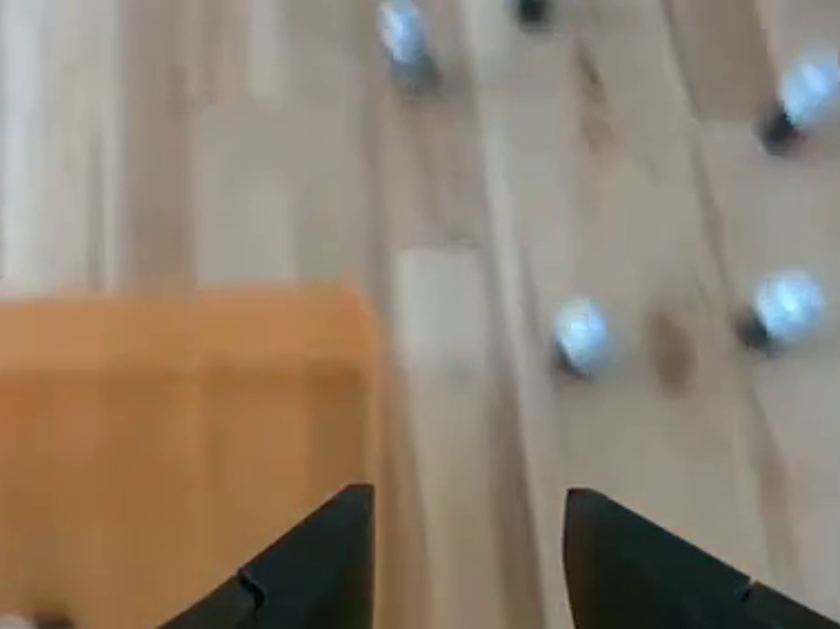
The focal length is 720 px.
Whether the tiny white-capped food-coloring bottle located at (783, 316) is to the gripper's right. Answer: Yes.
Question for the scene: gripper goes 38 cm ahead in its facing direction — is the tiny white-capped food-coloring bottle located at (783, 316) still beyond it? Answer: No.
